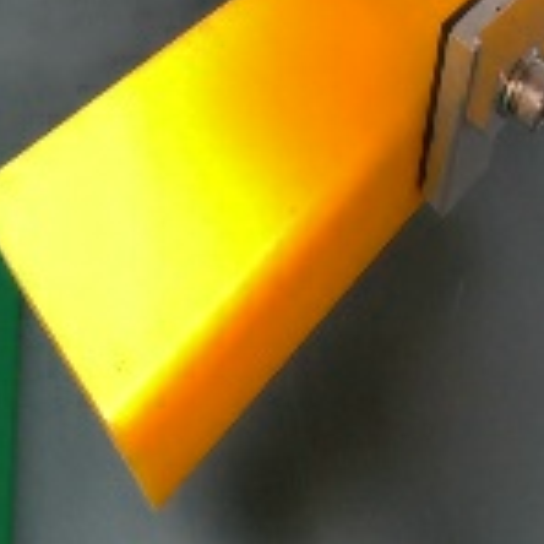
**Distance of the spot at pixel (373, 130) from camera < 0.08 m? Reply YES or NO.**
NO

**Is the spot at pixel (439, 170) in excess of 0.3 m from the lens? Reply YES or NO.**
NO

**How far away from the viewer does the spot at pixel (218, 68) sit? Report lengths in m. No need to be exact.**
0.12

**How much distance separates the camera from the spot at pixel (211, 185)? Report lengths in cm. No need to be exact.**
10

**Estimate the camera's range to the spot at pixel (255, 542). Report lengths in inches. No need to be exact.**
8

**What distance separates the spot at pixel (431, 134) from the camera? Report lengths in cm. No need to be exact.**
12

